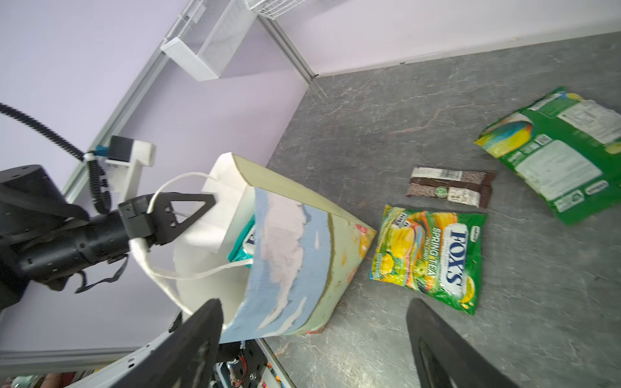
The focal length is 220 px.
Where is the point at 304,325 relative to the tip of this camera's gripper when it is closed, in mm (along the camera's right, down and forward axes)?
(-13, 130, 210)

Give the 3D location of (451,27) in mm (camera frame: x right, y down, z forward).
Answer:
(291, -317, 463)

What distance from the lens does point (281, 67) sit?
772mm

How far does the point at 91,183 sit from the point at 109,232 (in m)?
0.060

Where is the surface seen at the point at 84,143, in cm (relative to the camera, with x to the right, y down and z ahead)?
(-52.0, -9.2, 49.3)

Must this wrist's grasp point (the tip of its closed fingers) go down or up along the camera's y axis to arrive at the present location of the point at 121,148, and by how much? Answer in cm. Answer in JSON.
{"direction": "up", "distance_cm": 9.7}

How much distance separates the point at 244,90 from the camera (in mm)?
701

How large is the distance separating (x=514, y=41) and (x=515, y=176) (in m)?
0.268

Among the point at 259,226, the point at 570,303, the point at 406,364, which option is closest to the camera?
the point at 259,226

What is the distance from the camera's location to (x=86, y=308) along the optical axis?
0.560 meters

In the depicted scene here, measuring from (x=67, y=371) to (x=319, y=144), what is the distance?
0.844 metres

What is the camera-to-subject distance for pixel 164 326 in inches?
27.42

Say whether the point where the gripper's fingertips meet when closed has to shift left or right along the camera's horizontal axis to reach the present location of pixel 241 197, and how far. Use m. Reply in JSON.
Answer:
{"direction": "left", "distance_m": 0.117}

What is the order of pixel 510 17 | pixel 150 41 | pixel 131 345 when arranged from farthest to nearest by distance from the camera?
1. pixel 131 345
2. pixel 150 41
3. pixel 510 17

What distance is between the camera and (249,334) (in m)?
0.236

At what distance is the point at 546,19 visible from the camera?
0.372m

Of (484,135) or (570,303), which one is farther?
(484,135)

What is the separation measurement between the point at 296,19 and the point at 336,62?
169 millimetres

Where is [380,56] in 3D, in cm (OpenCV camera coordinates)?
(18.5, -34.1, 60.9)

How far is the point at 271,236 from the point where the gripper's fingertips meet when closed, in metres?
0.137

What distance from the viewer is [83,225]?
10.57 inches

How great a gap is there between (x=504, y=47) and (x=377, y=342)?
0.556m

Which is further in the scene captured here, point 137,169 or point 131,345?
point 131,345

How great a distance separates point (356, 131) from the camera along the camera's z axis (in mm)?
566

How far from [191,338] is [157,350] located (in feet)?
0.036

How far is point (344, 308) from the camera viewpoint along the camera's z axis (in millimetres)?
400

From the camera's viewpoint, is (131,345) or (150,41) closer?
(150,41)
